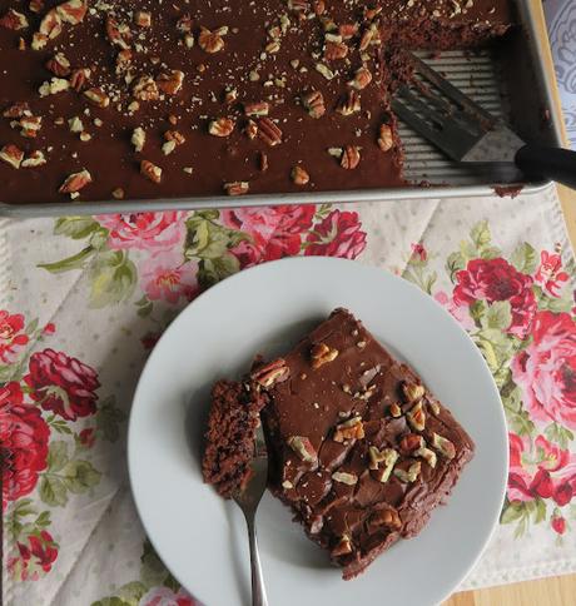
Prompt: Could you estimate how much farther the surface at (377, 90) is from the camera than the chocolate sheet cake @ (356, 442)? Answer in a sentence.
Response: It's 3.0 in farther away.

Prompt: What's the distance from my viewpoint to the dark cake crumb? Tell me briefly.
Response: Close to 18.9 in.

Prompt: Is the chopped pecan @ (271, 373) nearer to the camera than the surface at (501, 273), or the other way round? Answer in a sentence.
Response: I'd say the chopped pecan @ (271, 373).

